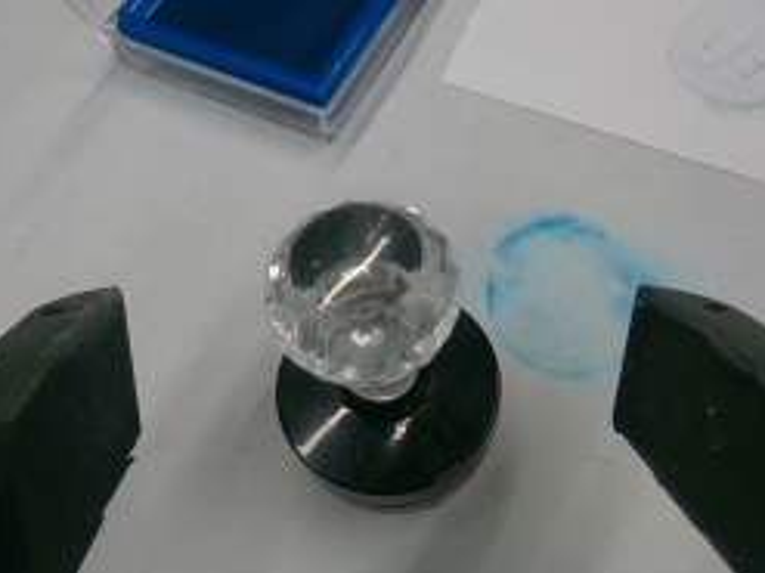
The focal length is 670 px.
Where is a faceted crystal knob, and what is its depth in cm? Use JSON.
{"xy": [363, 271], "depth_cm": 11.4}
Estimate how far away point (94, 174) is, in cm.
22.0
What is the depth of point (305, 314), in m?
0.115
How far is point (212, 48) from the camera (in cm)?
21.2
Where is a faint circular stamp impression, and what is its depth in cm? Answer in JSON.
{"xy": [741, 48], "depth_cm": 20.4}
